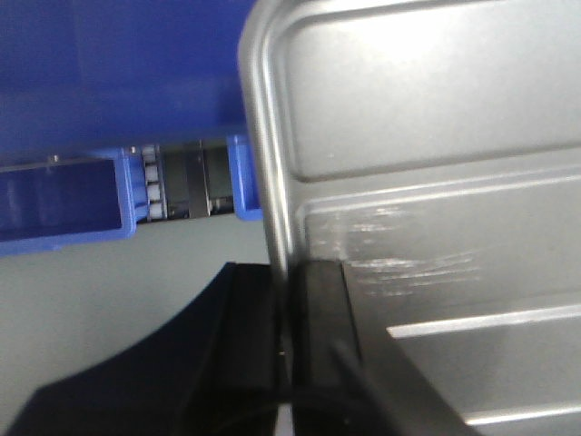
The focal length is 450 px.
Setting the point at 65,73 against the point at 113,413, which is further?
the point at 65,73

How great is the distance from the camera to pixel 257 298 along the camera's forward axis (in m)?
0.096

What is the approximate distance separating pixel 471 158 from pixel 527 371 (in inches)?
2.83

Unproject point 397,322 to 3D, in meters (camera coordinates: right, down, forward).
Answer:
(0.034, 0.037, 0.131)

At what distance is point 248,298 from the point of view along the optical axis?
0.096 m

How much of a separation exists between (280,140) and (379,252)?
0.042 metres

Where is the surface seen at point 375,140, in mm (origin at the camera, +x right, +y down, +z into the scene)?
(24, -15, 113)

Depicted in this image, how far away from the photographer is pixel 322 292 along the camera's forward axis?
0.091 m

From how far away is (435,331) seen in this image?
0.133 meters

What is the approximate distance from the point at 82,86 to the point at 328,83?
115mm

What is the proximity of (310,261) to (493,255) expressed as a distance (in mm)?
56

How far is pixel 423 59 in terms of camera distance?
110 millimetres

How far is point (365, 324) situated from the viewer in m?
0.079

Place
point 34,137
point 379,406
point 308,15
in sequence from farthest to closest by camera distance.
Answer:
point 34,137 > point 308,15 > point 379,406

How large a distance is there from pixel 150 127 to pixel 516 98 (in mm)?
127

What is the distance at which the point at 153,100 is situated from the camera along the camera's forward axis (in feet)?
0.576

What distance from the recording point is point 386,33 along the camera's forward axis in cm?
10.7

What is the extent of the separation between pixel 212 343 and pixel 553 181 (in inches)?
3.89

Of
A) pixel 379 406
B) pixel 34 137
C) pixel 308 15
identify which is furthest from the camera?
pixel 34 137

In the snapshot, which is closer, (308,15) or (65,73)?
(308,15)

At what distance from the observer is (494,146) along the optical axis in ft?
0.381

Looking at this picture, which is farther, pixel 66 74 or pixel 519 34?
pixel 66 74

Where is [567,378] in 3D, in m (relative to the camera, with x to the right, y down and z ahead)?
(0.088, 0.056, 0.138)
